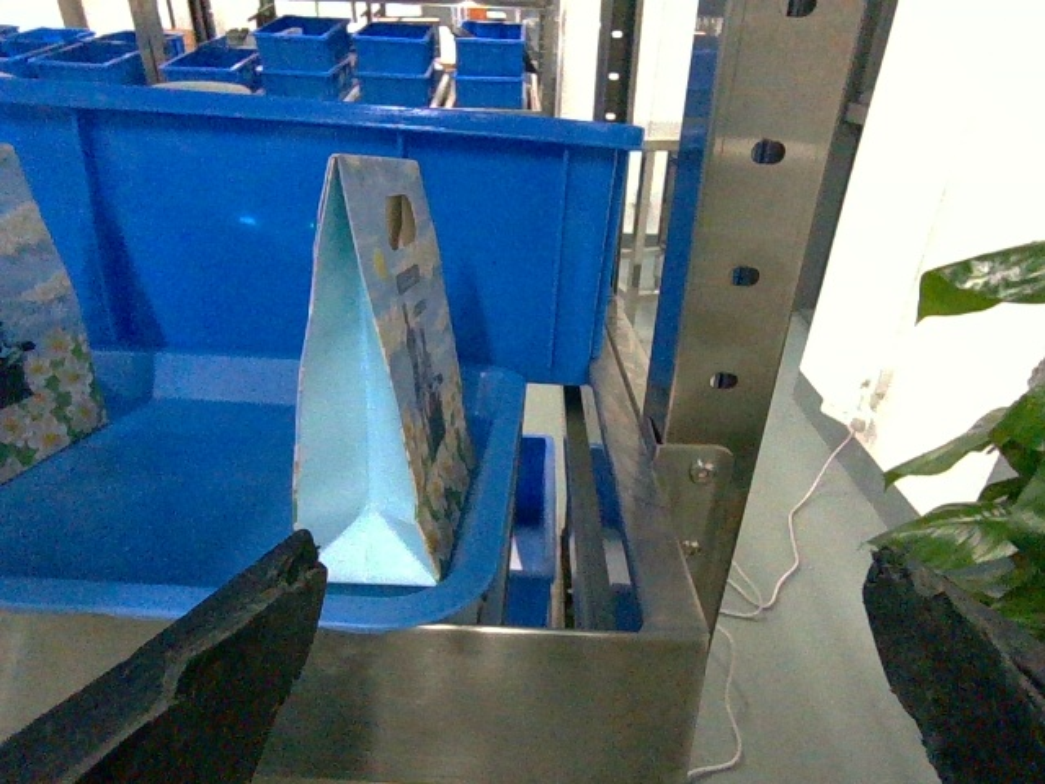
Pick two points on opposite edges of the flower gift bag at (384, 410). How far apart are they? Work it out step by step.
True span ≈ 18.6 cm
Opposite edges: (376, 584), (396, 158)
Span in the image = sqrt((396 - 376)^2 + (584 - 158)^2) = 426 px
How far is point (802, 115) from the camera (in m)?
0.263
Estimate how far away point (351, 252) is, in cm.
24.9
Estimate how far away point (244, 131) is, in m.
0.405
